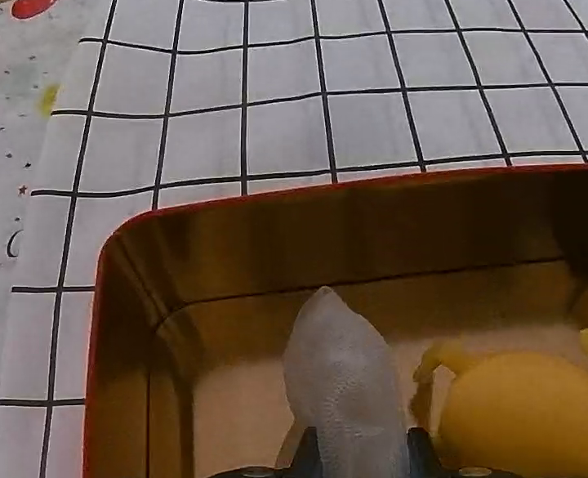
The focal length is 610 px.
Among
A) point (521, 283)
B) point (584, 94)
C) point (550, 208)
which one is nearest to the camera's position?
point (550, 208)

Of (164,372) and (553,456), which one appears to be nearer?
(553,456)

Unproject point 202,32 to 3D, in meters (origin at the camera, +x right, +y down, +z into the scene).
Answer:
(-0.053, -0.115, 0.326)

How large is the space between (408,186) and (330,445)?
8.0 cm

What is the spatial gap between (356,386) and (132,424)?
0.069m

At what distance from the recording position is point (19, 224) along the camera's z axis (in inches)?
10.45

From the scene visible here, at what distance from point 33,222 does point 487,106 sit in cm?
21.4

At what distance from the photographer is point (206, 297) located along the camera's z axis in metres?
0.207

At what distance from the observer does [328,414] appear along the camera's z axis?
0.443 feet

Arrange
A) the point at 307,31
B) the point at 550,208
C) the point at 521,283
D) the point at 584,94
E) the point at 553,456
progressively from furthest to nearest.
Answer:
the point at 307,31, the point at 584,94, the point at 521,283, the point at 550,208, the point at 553,456

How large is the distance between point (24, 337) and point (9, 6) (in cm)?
29.0

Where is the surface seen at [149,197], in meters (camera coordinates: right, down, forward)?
(-0.063, -0.018, 0.260)

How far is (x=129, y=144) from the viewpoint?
10.97 inches

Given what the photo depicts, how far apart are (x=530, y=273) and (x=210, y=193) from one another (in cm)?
13.4

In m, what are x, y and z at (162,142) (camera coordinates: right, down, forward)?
(-0.061, -0.045, 0.280)

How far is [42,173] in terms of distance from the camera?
0.264 m

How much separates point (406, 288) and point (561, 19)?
21.5 cm

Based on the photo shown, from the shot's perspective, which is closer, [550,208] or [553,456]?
[553,456]

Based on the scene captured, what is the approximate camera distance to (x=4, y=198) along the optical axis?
0.907 ft

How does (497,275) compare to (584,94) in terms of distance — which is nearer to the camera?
(497,275)

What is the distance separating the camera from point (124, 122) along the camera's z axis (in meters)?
0.285

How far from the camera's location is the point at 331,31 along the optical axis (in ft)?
1.047

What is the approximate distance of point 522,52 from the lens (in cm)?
30.1
